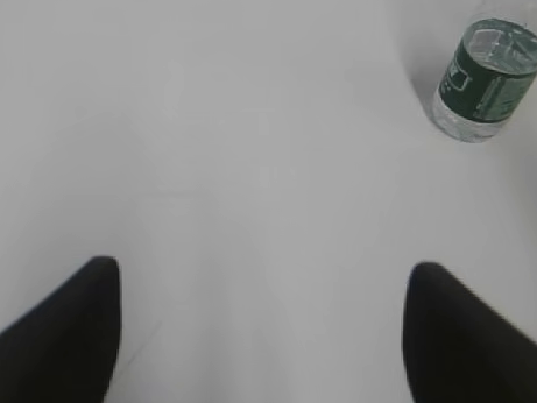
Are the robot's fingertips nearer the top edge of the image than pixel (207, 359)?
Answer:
yes
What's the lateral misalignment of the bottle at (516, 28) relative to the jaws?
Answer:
right 16.6 cm
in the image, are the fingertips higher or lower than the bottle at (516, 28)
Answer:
lower
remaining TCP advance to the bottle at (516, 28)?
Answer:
28.0 cm
